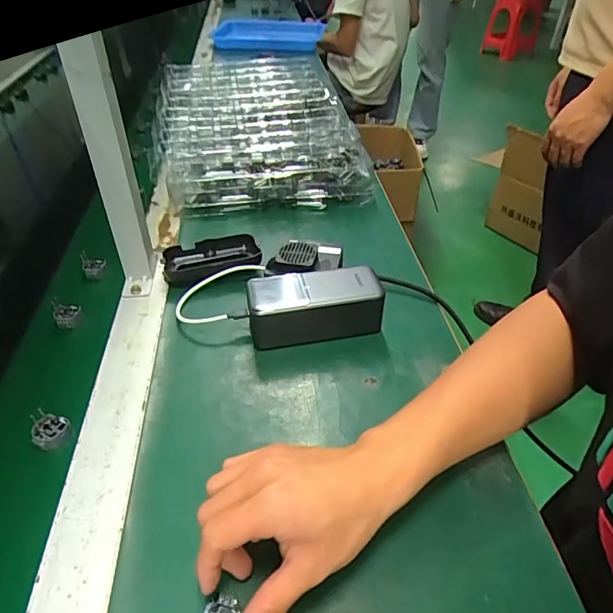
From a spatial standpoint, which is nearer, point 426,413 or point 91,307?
point 426,413

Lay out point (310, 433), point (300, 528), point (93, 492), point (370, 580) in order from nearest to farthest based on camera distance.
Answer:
point (300, 528) → point (370, 580) → point (93, 492) → point (310, 433)

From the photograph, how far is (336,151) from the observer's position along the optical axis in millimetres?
655

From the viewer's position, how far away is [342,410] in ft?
1.355

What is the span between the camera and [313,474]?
11.39 inches

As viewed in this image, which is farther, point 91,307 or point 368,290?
point 91,307

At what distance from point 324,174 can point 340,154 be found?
0.133 feet

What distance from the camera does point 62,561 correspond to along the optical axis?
315 millimetres

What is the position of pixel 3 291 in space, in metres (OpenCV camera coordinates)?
(-0.616, -0.031, 0.966)

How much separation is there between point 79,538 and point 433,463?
0.247 m

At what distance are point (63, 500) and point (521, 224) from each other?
6.157 feet

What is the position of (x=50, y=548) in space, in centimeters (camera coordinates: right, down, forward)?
(-17.3, 16.4, 32.1)

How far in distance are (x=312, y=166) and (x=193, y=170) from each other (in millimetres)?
161

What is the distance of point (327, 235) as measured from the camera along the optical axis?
67.3 cm

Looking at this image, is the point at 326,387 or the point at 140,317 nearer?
the point at 326,387

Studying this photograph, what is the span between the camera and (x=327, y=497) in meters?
0.279

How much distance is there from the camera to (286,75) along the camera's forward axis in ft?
2.785

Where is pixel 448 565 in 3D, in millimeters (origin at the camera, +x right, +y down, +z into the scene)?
(95, 174, 319)

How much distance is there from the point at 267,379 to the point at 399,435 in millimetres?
152

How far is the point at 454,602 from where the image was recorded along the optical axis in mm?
300

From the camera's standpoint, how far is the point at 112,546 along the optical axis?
324 millimetres

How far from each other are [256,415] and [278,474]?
0.126 m

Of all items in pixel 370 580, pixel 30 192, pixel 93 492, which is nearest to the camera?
pixel 370 580
